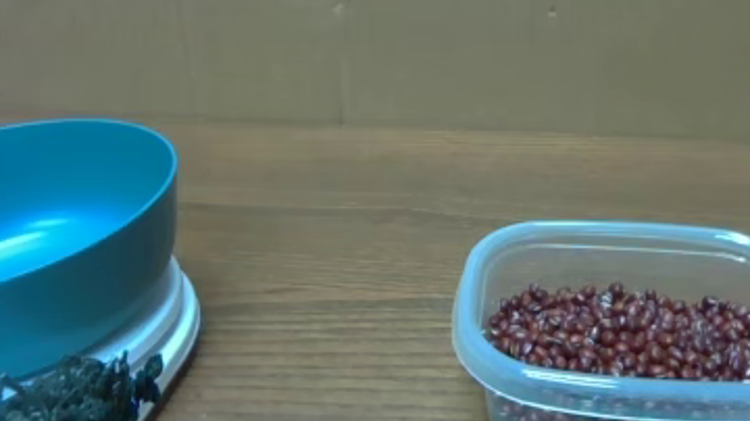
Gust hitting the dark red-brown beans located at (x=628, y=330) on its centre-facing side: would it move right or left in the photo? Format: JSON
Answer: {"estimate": "right"}
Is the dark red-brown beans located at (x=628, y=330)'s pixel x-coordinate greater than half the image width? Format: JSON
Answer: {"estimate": "yes"}
